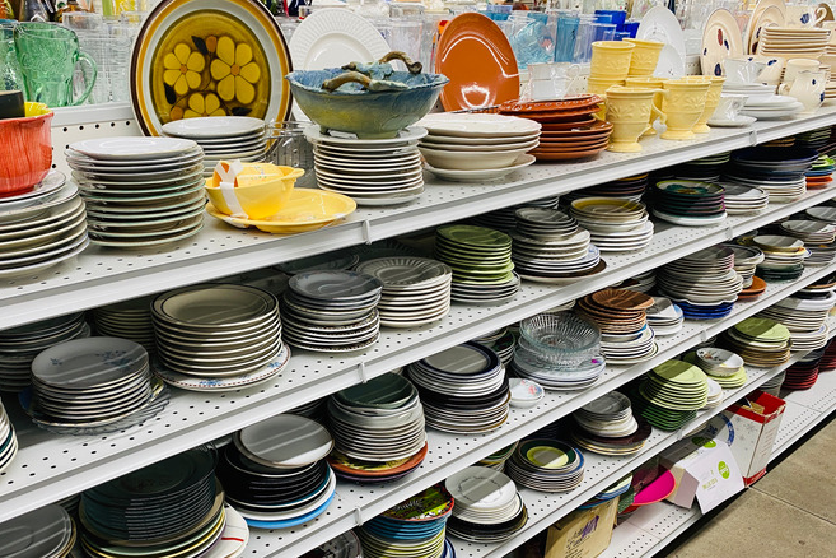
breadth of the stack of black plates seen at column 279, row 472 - 0.22 metres
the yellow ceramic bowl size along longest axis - 0.16 metres
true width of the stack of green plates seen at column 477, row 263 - 0.20 metres
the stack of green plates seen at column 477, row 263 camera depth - 1.96 metres
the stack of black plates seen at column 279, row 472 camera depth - 1.75 metres
